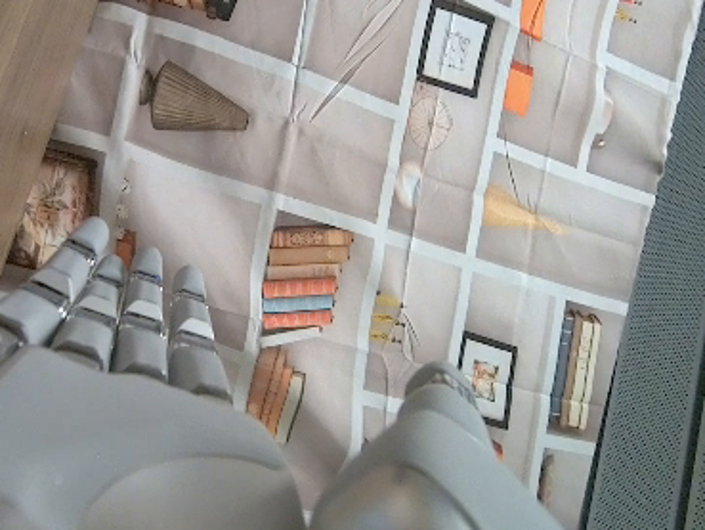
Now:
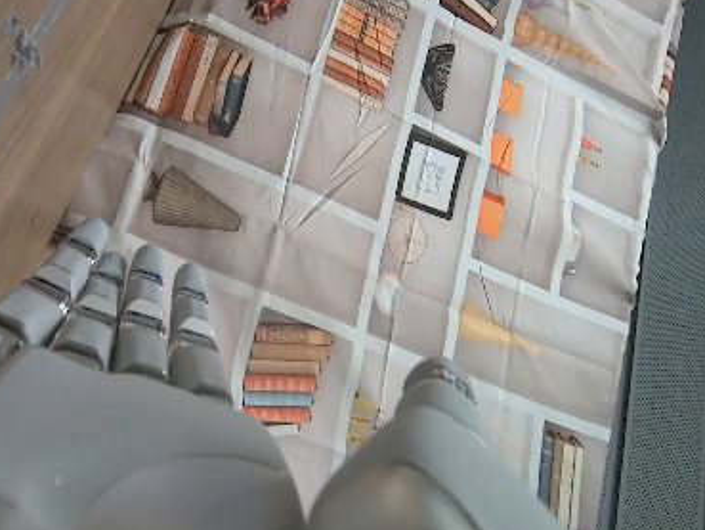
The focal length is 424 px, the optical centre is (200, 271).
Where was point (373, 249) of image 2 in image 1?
[393, 137]
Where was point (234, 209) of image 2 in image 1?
[240, 105]
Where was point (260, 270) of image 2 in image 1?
[273, 171]
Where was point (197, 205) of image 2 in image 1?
[200, 104]
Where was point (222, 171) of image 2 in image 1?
[224, 61]
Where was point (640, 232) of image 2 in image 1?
[676, 95]
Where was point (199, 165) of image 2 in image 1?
[198, 57]
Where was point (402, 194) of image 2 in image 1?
[423, 72]
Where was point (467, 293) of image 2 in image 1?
[491, 177]
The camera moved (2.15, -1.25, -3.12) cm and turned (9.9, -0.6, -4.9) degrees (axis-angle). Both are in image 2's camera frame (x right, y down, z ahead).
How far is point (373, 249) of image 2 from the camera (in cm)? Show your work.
Same point in image 1: (393, 137)
Lens distortion: small, but non-square pixels can throw off triangulation
Depth by eye ≈ 59.7 cm
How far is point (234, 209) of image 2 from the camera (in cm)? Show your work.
Same point in image 1: (240, 105)
Lens distortion: small, but non-square pixels can throw off triangulation
Depth by eye ≈ 57.1 cm
